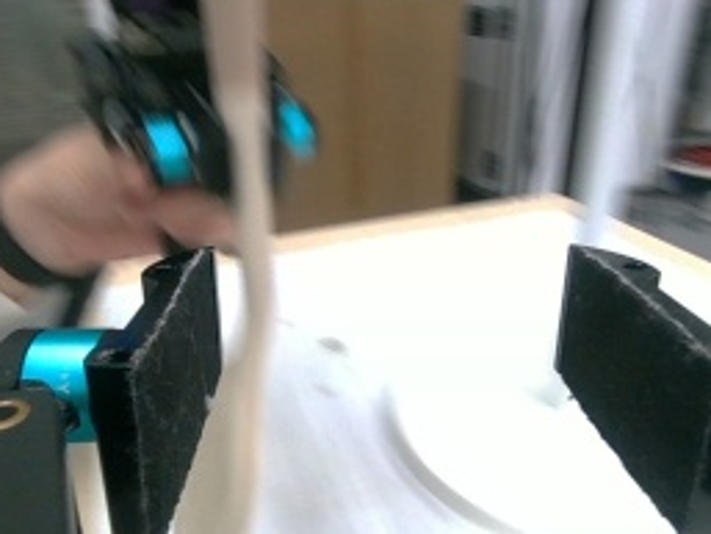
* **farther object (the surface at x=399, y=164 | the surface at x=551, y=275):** the surface at x=399, y=164
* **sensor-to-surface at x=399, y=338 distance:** 461 millimetres
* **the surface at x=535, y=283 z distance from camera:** 540 millimetres
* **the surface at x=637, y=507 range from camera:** 295 millimetres
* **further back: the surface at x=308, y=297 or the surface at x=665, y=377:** the surface at x=308, y=297
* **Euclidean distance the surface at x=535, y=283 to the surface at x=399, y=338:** 154 millimetres
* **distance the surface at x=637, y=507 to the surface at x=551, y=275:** 284 millimetres
